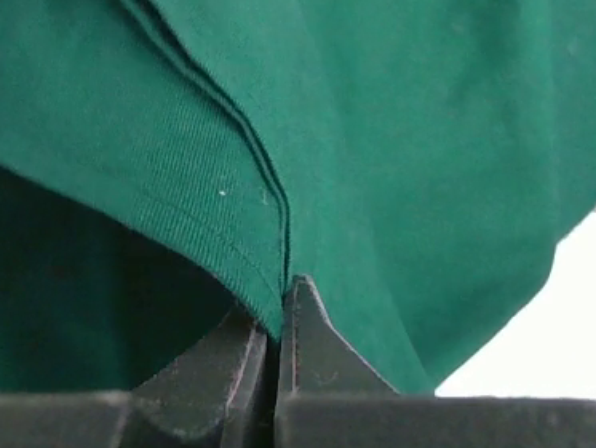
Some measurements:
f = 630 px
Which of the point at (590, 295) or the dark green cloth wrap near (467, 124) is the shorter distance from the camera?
The dark green cloth wrap near (467, 124).

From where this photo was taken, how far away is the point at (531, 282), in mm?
About 402 mm.

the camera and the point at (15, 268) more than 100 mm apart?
Yes.

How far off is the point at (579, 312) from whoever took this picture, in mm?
About 633 mm.

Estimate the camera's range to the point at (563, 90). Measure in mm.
About 550 mm.

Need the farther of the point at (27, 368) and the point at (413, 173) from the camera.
The point at (413, 173).

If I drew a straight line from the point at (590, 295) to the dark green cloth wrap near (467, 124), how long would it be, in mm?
About 366 mm.

